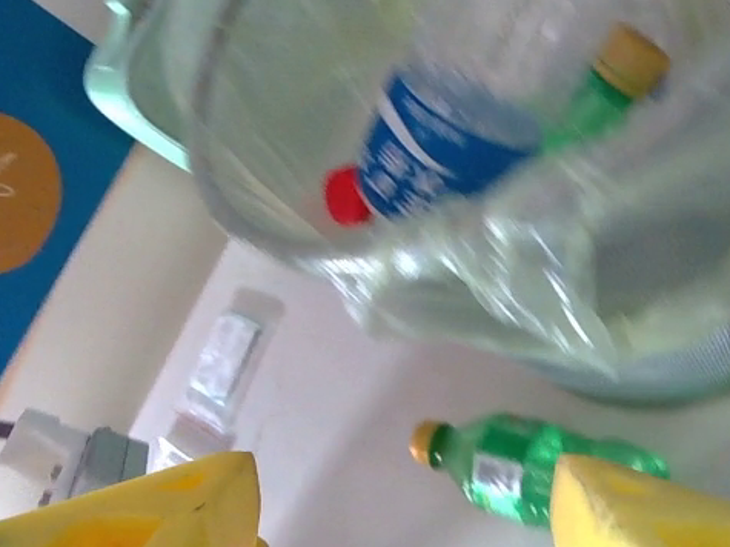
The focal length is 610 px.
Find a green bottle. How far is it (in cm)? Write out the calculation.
Pixel: (503, 455)
Opposite edges: (523, 523), (548, 423)
Span in pixels = √((548 − 523)² + (523 − 423)²) = 103 px
Physical span ≈ 5.8 cm
Distance from the camera = focal length × physical span / span in pixels = 610 × 5.8 / 103 = 34.3 cm
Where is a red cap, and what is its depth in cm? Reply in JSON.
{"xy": [343, 198], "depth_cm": 29.4}
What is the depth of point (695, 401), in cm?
34.5
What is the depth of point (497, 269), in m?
0.14
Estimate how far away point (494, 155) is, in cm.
20.9
